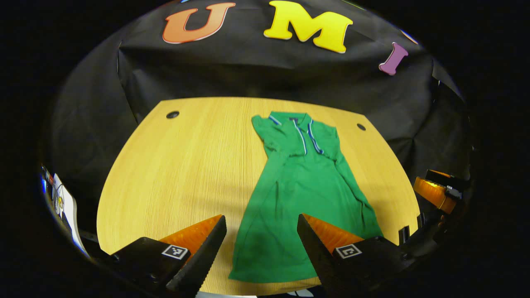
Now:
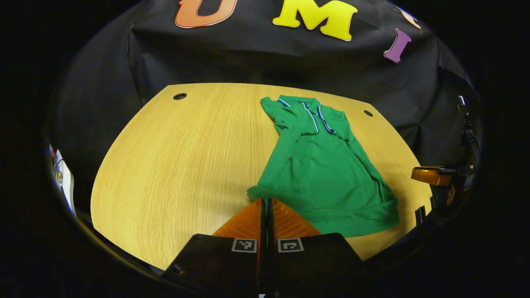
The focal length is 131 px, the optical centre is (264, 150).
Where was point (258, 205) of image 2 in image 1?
moved
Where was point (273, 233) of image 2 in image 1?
on the gripper
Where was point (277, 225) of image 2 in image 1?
on the gripper
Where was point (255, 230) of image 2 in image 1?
on the gripper
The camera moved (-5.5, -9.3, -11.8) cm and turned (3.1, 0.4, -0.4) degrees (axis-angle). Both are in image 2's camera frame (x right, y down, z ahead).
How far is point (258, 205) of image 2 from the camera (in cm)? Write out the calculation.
Match in image 1: it moved, so can't triangulate
Estimated depth ≈ 12.4 cm
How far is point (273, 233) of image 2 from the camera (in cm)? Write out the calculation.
Match in image 1: it moves with the camera, so can't triangulate
Estimated depth ≈ 7.8 cm
